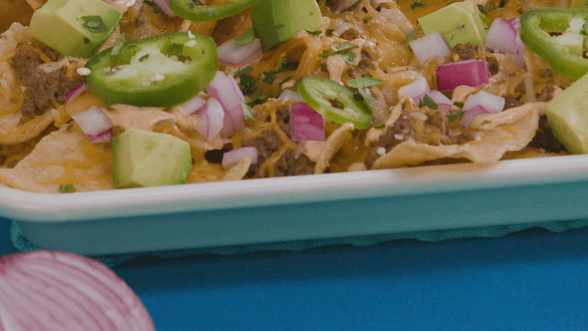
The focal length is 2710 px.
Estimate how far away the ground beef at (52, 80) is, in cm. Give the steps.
Edge pixels: (30, 44), (30, 118)
Physical size ≈ 2.3 cm
Size in pixels = 118 − 44 = 74 px
Distance from the camera = focal length × physical size / size in pixels = 2710 × 2.3 / 74 = 84.2 cm
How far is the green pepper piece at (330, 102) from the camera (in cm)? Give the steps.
Edge pixels: (299, 83), (371, 121)
Physical size ≈ 2.5 cm
Size in pixels = √((371 − 299)² + (121 − 83)²) = 81 px
Distance from the camera = focal length × physical size / size in pixels = 2710 × 2.5 / 81 = 83.6 cm
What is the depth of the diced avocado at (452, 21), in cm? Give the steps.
Edge pixels: (420, 26), (486, 18)
Physical size ≈ 2.1 cm
Size in pixels = √((486 − 420)² + (26 − 18)²) = 66 px
Distance from the camera = focal length × physical size / size in pixels = 2710 × 2.1 / 66 = 86.2 cm
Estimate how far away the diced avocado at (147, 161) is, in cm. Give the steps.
Edge pixels: (113, 158), (191, 158)
Physical size ≈ 2.4 cm
Size in pixels = 191 − 113 = 78 px
Distance from the camera = focal length × physical size / size in pixels = 2710 × 2.4 / 78 = 83.4 cm
